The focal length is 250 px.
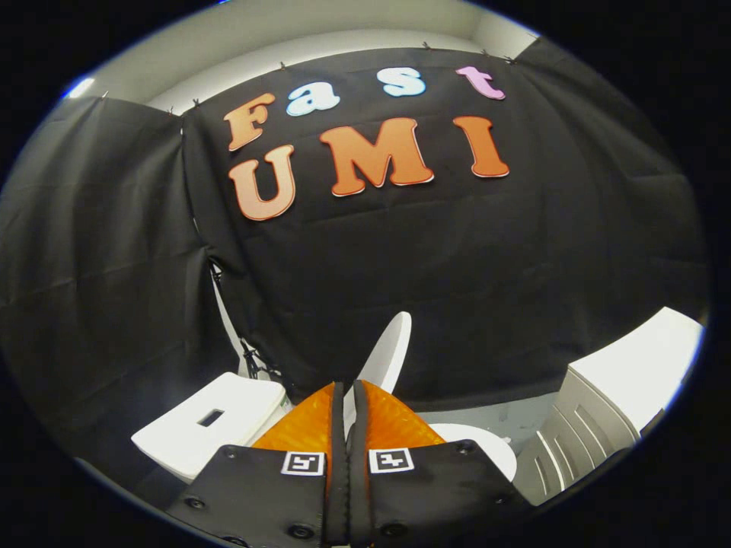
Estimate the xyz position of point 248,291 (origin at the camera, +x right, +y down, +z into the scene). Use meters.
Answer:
(-0.684, 0.116, 1.349)

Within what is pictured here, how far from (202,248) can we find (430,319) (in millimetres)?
1257

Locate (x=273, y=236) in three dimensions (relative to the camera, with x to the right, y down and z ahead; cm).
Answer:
(-43.7, -21.2, 113.1)

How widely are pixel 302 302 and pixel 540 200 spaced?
124.9 cm

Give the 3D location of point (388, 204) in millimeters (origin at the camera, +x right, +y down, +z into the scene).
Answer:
(96, -323, 972)

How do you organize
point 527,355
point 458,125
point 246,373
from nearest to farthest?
point 458,125
point 527,355
point 246,373

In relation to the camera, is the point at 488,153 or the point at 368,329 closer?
the point at 488,153

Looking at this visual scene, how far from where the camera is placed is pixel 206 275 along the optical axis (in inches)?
46.30

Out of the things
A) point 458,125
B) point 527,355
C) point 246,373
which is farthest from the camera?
point 246,373

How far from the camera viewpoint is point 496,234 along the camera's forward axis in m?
0.913

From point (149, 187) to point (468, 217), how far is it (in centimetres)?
147.8

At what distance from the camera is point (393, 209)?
38.42 inches

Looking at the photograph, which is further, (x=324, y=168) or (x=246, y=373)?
(x=246, y=373)

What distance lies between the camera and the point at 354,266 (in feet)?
3.545

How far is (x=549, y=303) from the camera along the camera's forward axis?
924 millimetres

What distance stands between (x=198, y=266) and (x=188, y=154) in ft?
2.596

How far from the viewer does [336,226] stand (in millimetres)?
1046

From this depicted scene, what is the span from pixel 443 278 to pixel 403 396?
2.589 ft

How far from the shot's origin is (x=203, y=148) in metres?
1.062

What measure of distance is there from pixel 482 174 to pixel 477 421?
4.466 ft

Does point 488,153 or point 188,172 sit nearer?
point 488,153

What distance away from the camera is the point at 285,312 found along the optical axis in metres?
1.278

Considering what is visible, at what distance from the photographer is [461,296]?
1.008 metres
